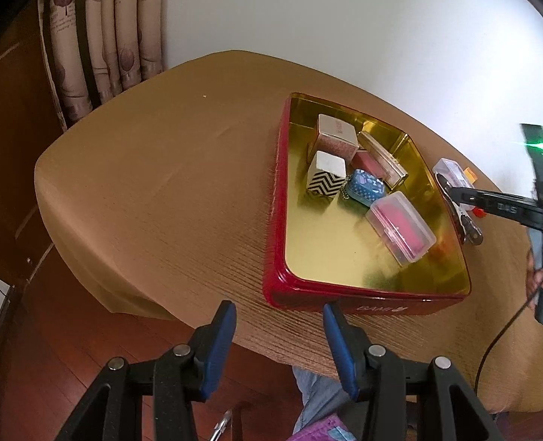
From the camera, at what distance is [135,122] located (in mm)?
295

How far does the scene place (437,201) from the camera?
21.7cm

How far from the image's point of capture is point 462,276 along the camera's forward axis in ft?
0.53

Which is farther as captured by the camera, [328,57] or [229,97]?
[328,57]

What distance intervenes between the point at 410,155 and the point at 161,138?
0.34m

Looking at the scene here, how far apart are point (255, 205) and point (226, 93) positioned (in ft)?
0.83

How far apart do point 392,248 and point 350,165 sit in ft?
0.38

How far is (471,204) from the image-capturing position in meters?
0.24

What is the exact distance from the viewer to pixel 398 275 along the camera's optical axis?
0.21m

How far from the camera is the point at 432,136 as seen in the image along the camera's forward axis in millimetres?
434

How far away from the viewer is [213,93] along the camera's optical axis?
358mm

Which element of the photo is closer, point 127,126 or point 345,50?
point 127,126

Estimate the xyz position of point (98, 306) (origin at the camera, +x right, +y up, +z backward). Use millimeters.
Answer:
(-683, -314, -673)

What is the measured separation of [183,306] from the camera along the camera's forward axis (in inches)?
6.74

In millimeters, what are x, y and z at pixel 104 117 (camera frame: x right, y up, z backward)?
(-293, 189, -300)

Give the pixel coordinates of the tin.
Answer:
(275,210)

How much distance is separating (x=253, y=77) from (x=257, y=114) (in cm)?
16.3

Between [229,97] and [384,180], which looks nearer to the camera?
[384,180]
